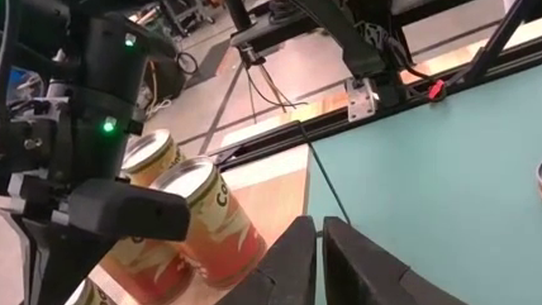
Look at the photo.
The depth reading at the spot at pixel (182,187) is 330 millimeters.
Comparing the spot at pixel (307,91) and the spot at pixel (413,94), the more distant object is the spot at pixel (307,91).
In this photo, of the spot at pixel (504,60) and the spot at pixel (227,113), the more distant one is the spot at pixel (227,113).
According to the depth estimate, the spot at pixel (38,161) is 244 millimeters from the camera.
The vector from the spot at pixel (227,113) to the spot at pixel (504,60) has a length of 2932 millimeters.
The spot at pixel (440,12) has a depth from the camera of 995 millimeters.
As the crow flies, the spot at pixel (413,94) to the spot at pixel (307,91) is 2471 millimeters.
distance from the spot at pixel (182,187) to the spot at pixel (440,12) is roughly 902 millimeters
